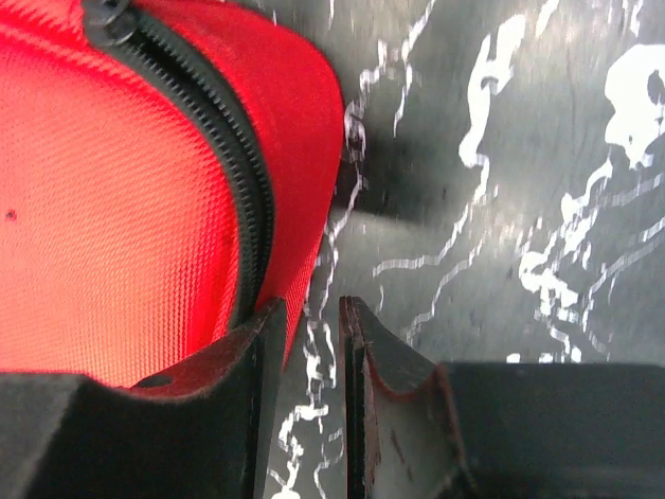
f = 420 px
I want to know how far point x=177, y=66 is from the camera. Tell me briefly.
Relative to the camera, point x=177, y=66 sits at a depth of 10.4 centimetres.
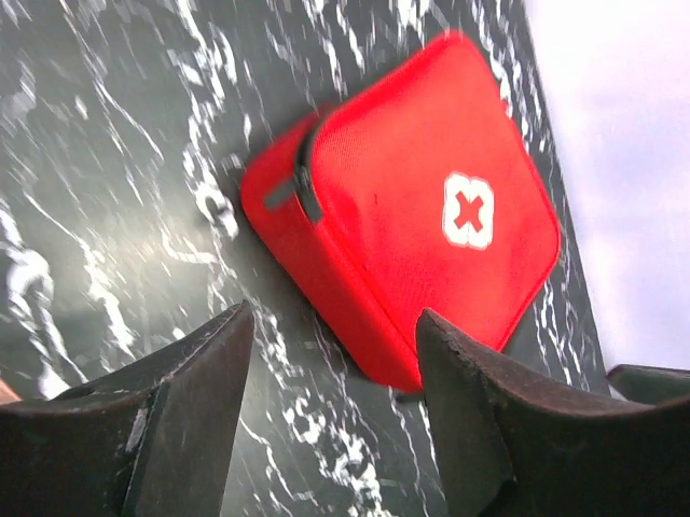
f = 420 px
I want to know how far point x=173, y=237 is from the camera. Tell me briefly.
Relative to the camera, point x=173, y=237 sits at a depth of 30.7 centimetres.
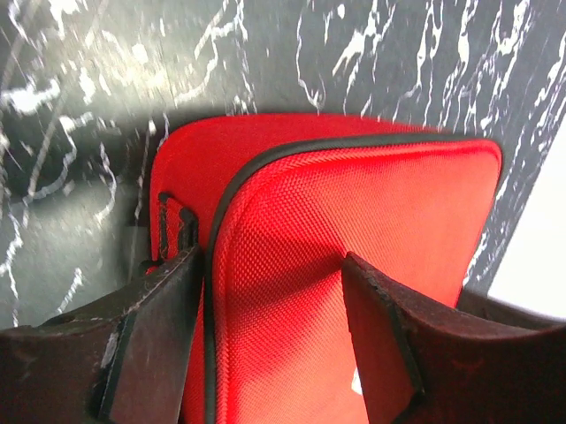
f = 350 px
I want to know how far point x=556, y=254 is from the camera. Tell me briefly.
Relative to the camera, point x=556, y=254 sits at a depth of 55.1 centimetres.
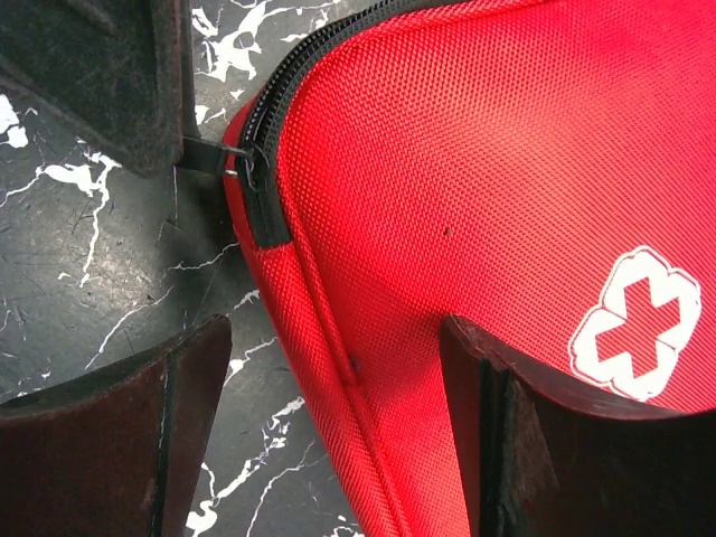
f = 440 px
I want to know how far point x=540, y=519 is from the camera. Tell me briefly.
Relative to the camera, point x=540, y=519 sits at a depth of 7.4 centimetres.
